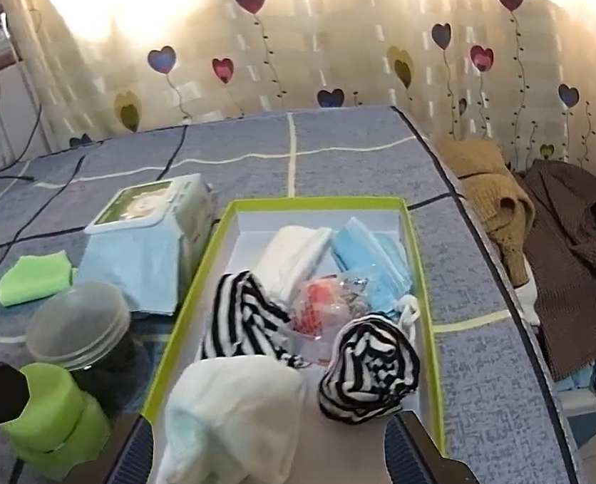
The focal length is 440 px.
[request] At what distance from the camera does the green tray at pixel (434, 391) appear?
[reply] 20.9 cm
[request] I want to know how far pixel (397, 144) is from the camera.
[reply] 53.0 cm
[request] In three-dimensional space, how far apart are pixel (397, 144) and the green tray at pixel (434, 391)?
[reply] 38.1 cm
[request] Pixel (513, 11) or pixel (537, 448): which one is nearer the camera?
[reply] pixel (537, 448)
[request] Straight-line distance, pixel (569, 261) to pixel (513, 11)?
[reply] 46.2 cm
[request] Depth to pixel (334, 241), please.
[reply] 34.4 cm
